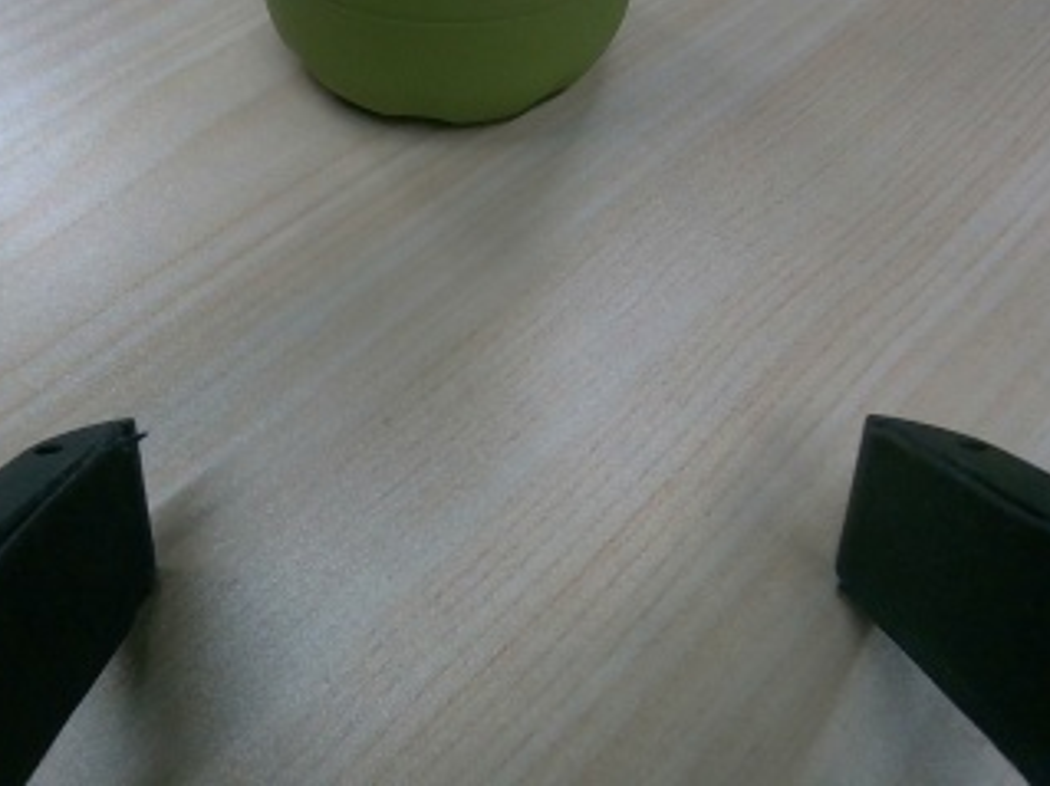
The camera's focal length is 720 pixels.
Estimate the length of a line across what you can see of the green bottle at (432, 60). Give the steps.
Real size: about 5.2 cm
Edge pixels: (304, 60), (594, 60)
Size in pixels = 594 - 304 = 290 px
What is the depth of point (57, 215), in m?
0.123
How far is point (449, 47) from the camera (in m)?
0.115
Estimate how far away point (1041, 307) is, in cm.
11.7
